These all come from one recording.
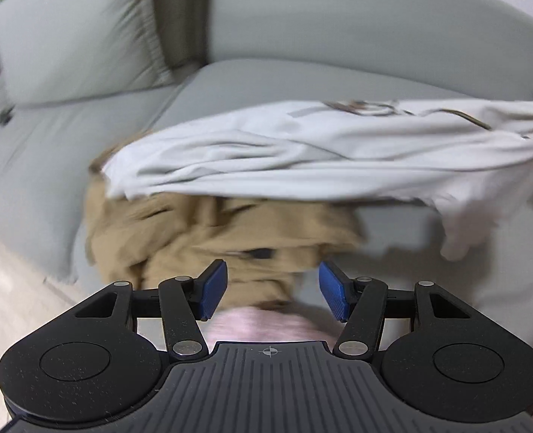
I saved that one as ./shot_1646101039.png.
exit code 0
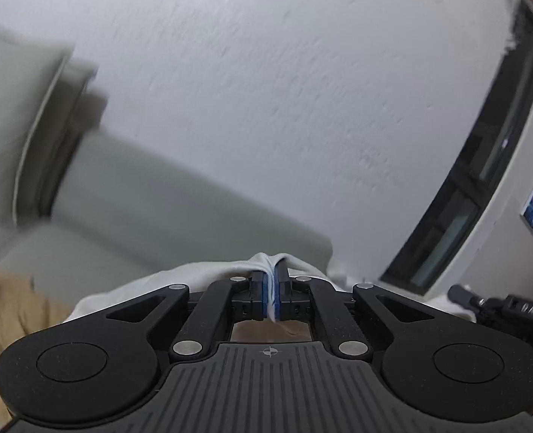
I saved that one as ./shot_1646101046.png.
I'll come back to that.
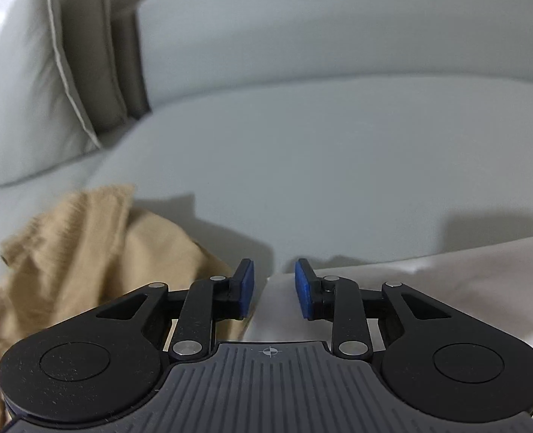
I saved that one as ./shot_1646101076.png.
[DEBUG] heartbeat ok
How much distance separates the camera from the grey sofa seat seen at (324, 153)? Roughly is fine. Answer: 28 cm
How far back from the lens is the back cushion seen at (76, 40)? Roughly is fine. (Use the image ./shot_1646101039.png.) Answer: 46 cm
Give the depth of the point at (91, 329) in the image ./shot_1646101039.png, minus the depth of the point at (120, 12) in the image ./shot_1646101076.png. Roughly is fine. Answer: -41 cm
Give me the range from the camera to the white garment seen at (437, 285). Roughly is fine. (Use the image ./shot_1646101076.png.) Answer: 15 cm
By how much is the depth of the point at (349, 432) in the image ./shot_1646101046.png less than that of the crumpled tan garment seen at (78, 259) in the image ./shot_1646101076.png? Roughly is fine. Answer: 15 cm
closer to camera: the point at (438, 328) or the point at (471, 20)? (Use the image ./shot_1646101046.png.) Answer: the point at (438, 328)
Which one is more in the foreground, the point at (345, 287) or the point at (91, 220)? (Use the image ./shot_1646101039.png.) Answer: the point at (345, 287)
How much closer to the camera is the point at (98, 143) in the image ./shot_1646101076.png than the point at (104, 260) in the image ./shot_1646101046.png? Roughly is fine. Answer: 18 cm
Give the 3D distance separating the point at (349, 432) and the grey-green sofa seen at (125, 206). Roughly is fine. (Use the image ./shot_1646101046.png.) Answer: 83 cm
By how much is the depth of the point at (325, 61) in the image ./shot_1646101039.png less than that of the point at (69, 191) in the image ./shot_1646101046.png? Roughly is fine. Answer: 12 cm
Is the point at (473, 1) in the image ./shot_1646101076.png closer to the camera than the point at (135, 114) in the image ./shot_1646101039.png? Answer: yes
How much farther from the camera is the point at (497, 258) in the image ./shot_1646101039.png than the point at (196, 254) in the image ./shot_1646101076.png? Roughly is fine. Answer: 11 cm
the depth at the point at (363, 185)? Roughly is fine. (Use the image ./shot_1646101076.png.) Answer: 23 cm
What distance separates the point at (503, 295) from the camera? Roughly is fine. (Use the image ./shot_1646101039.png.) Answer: 24 cm
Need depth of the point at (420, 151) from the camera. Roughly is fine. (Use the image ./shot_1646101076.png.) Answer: 24 cm
